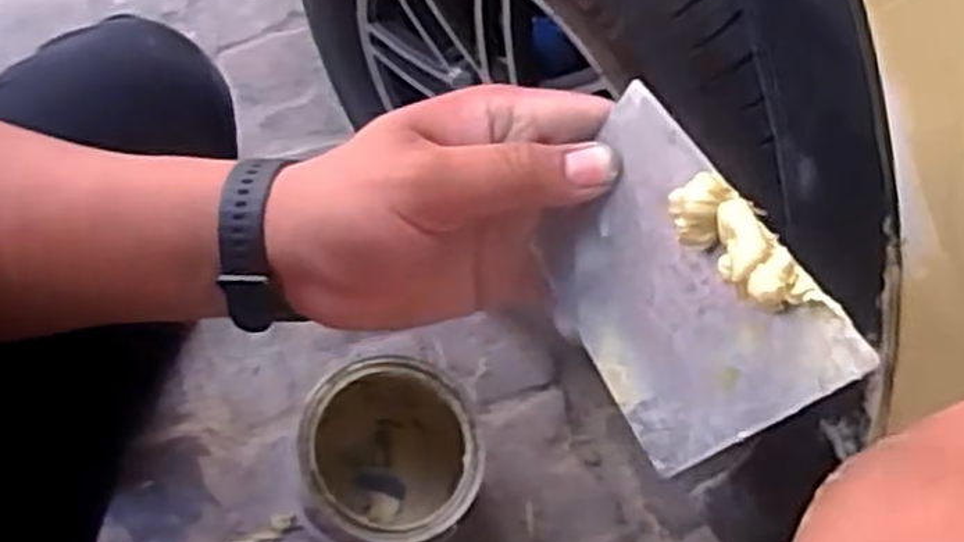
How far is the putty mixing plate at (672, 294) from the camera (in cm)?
30.2
